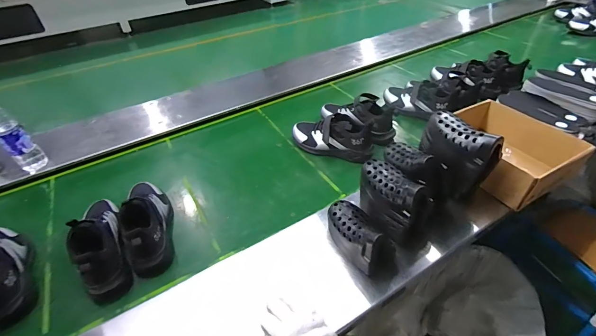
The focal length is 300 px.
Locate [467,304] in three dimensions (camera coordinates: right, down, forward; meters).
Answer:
(0.465, 0.374, 0.833)

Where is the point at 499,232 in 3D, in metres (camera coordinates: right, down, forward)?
(0.653, 0.208, 0.988)

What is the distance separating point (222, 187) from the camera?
2.745 ft

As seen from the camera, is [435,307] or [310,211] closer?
[310,211]

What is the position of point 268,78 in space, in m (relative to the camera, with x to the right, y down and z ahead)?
(-0.133, -0.406, 1.385)

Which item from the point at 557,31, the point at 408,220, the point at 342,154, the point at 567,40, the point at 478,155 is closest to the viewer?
the point at 408,220

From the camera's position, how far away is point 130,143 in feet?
3.238

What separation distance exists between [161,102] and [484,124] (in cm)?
112.2

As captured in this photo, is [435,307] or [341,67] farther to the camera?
[341,67]

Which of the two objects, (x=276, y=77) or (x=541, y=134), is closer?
(x=541, y=134)

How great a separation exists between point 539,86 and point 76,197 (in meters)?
1.352

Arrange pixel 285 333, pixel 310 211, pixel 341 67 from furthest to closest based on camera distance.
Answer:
pixel 341 67, pixel 310 211, pixel 285 333

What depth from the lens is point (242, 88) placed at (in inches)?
53.51

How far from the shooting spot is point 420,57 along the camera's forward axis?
1450mm

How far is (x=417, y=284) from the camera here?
91.6cm

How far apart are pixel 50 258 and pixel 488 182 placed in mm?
1006

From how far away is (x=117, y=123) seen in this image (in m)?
1.039

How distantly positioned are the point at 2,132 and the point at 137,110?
1.225 feet

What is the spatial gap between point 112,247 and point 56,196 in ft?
1.247

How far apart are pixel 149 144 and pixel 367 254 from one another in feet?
2.584

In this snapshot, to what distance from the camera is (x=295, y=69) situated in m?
1.401

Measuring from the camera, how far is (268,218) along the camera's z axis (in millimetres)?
737

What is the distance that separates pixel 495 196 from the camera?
2.309 ft
